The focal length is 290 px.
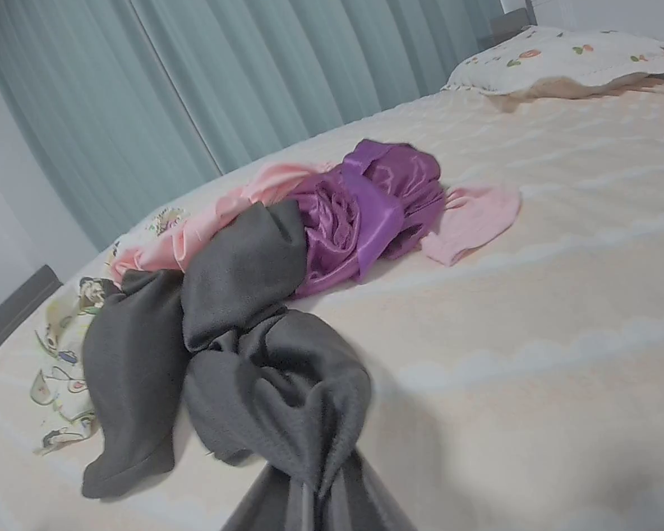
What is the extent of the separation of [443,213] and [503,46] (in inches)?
38.73

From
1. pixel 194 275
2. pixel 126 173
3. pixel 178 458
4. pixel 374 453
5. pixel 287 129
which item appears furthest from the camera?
pixel 126 173

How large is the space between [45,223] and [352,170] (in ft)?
9.534

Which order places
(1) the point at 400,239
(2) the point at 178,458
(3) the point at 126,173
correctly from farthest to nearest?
(3) the point at 126,173 → (1) the point at 400,239 → (2) the point at 178,458

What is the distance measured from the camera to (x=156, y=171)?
1.732 m

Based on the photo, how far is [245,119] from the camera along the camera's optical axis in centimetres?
149.1

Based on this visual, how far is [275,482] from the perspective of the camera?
6.3 centimetres

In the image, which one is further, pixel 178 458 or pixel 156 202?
pixel 156 202

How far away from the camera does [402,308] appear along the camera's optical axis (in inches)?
6.89

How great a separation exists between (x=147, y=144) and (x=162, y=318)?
1.996 m

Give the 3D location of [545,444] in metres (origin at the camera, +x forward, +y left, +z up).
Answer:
(0.085, -0.083, -0.066)

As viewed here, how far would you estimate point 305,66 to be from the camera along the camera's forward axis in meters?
1.302

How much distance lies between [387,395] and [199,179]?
193.4 cm

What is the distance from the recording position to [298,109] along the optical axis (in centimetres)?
143.3

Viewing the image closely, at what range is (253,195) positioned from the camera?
0.922ft

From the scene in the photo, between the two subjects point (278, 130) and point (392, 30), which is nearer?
point (392, 30)

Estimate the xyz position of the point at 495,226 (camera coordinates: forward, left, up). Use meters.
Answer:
(0.201, -0.121, 0.030)

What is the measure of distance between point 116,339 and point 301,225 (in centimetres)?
15.6

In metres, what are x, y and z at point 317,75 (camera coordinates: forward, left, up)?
(1.326, 0.061, 0.953)

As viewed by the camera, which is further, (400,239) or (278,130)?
(278,130)

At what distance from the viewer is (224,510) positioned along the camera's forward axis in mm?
103

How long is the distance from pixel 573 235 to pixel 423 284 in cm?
11.1

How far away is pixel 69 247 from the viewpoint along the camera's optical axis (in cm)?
197.5
